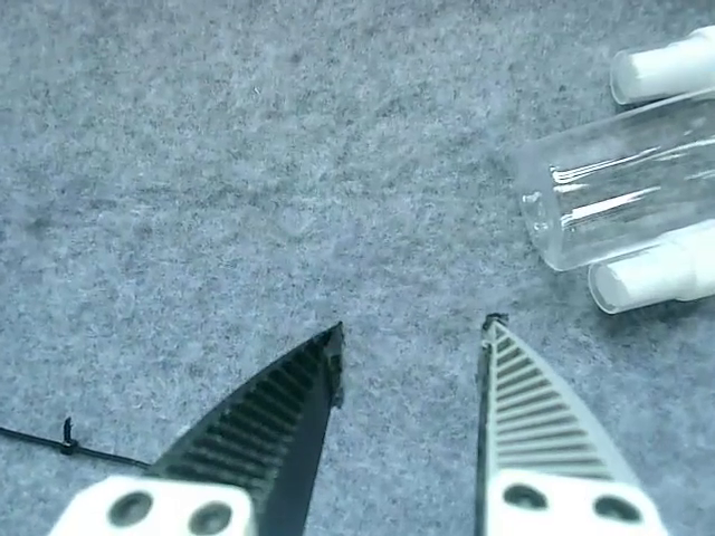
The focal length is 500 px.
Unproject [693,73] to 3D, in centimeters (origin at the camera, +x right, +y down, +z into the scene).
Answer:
(11.1, -6.5, 16.5)

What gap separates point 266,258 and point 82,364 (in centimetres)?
8.3

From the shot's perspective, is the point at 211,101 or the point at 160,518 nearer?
the point at 160,518

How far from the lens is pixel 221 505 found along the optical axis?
0.250 ft

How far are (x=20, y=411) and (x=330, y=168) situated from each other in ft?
0.503

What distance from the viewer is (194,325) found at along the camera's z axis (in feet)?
0.630

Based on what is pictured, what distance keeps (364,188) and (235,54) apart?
0.246 ft

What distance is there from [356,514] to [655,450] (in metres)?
0.104

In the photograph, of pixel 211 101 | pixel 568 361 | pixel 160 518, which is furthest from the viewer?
pixel 211 101

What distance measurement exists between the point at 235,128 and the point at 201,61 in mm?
31

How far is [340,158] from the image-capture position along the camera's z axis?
191mm

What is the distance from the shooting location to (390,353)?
7.21 inches

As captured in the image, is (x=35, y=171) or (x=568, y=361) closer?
(x=568, y=361)

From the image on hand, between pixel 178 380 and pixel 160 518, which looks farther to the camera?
pixel 178 380

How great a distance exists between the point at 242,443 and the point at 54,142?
17.2cm

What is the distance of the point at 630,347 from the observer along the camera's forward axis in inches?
6.86

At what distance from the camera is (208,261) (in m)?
0.194

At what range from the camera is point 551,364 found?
0.177 metres

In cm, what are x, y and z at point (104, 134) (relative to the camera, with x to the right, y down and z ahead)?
(-10.1, -5.4, 20.2)

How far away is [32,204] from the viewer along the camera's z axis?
0.668 ft

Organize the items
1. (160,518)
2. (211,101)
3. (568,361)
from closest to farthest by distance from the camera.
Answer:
(160,518) < (568,361) < (211,101)

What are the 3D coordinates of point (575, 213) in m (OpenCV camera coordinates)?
(0.078, -0.020, 0.180)

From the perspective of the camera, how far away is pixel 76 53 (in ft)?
0.679
